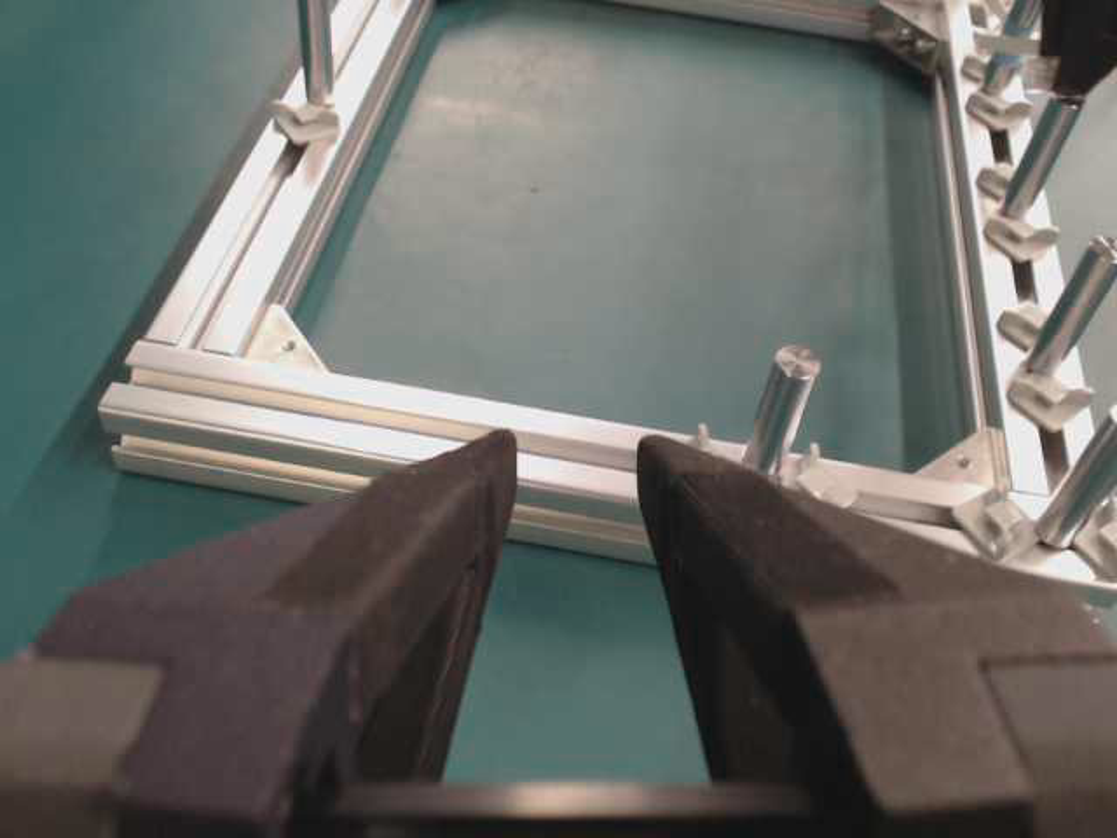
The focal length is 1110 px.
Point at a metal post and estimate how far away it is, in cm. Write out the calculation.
Location: (796, 365)
Edge pixels: (760, 402), (801, 416)
Apparent size = sqrt((801 - 760)^2 + (416 - 402)^2) = 43 px
True size: about 1.2 cm
Distance = focal length * true size / apparent size = 1110 * 1.2 / 43 = 31.0 cm
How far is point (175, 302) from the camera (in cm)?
36.5
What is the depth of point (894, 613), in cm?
7.6
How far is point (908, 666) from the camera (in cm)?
7.2
